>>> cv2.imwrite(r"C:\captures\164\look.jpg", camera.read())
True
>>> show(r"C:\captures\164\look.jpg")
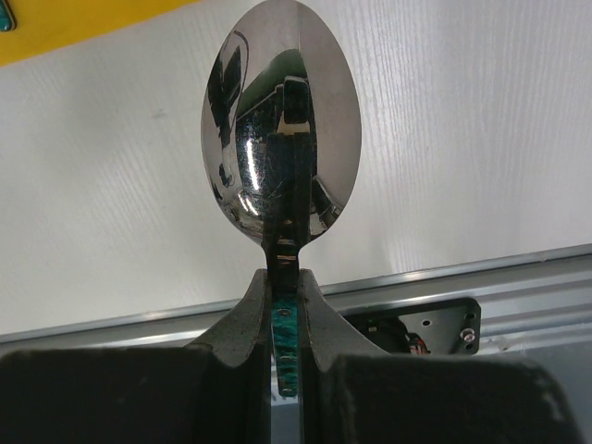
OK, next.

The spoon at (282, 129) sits five inches from the camera.
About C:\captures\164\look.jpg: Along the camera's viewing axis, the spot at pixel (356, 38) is nine inches out.
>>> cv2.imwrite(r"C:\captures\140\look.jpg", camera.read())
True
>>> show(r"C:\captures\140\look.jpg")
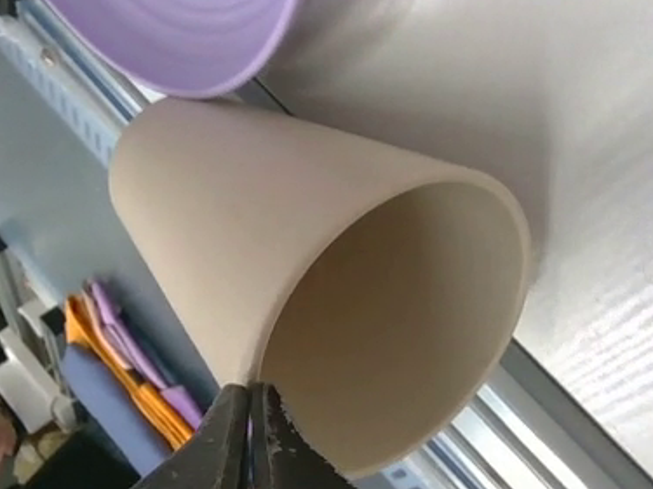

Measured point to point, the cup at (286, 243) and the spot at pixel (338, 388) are three inches apart.
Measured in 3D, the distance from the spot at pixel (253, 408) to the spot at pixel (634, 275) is four inches.
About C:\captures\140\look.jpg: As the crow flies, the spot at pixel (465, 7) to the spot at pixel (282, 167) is two inches.
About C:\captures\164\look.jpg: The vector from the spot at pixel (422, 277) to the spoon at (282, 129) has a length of ten inches.
